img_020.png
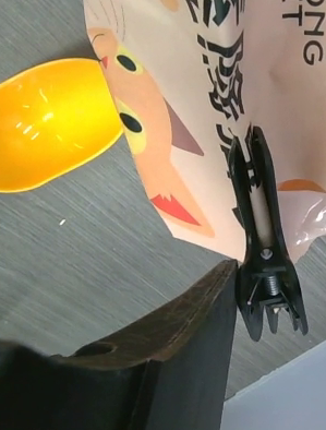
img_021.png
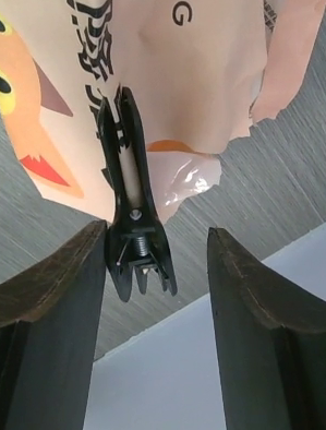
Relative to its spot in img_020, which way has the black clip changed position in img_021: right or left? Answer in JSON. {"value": "left"}
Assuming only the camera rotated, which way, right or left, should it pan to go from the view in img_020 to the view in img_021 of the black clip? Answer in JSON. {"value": "right"}
